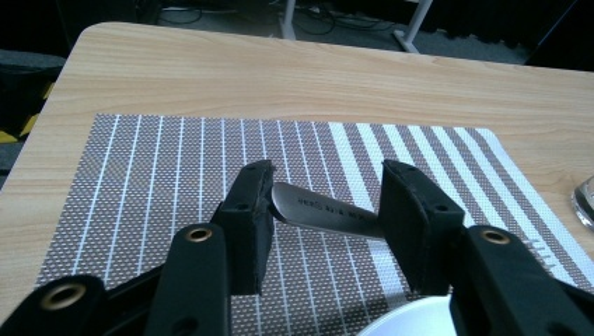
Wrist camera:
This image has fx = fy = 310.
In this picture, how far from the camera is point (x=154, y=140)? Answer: It's about 20.5cm away.
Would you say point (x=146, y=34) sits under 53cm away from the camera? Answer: yep
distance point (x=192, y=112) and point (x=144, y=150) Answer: About 6.2cm apart.
